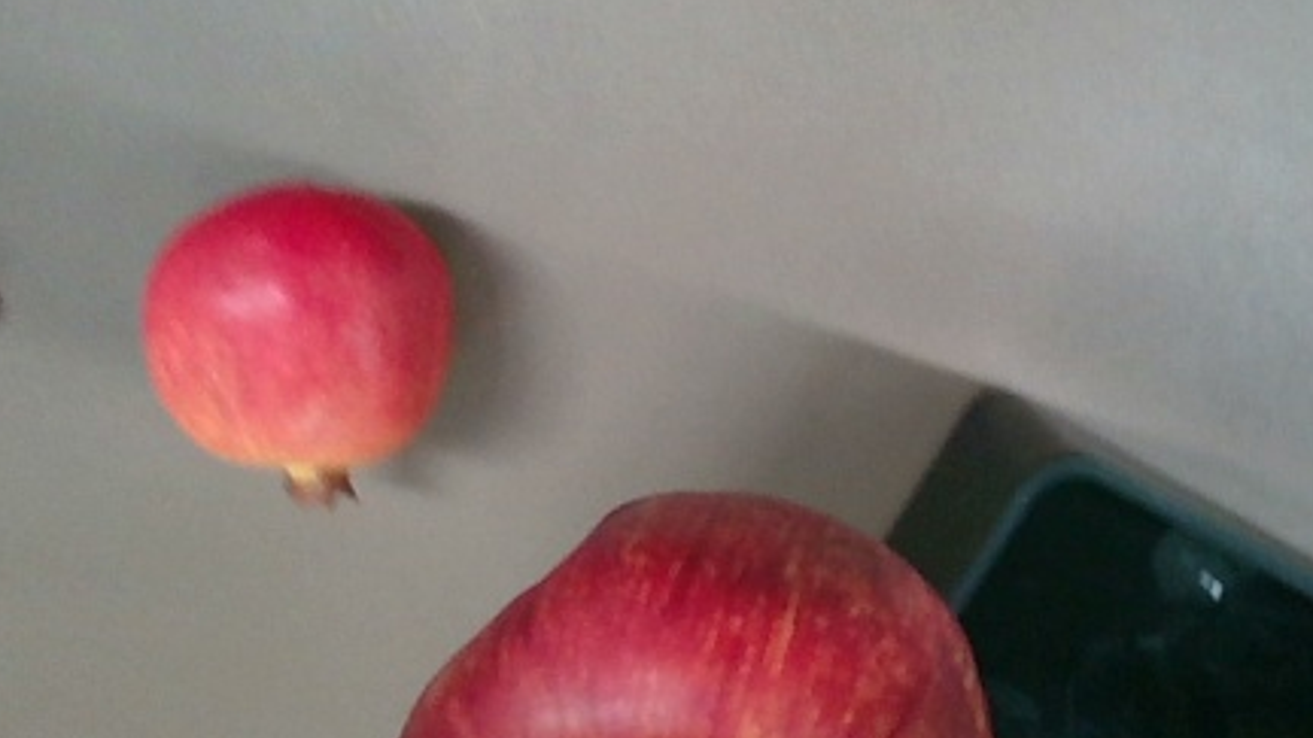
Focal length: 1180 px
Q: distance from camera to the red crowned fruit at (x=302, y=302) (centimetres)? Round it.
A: That's 28 centimetres.
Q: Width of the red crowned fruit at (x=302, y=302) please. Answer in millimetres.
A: Looks like 76 millimetres.
